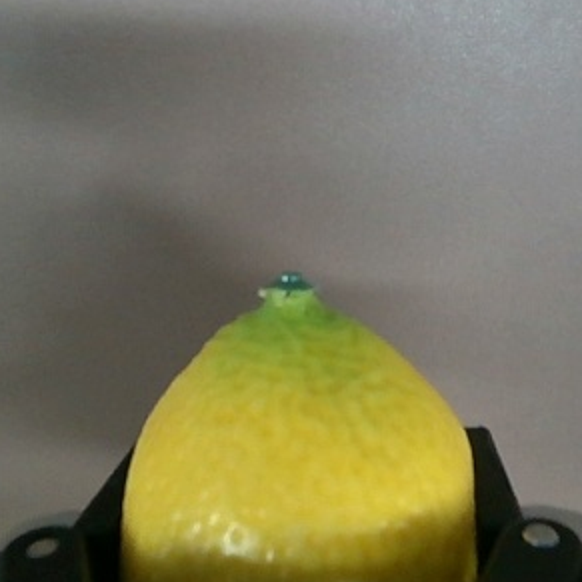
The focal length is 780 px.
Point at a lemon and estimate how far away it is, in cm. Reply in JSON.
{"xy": [297, 503], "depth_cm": 11.0}
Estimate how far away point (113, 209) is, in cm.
23.4
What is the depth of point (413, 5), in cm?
22.5
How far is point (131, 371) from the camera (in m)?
0.24
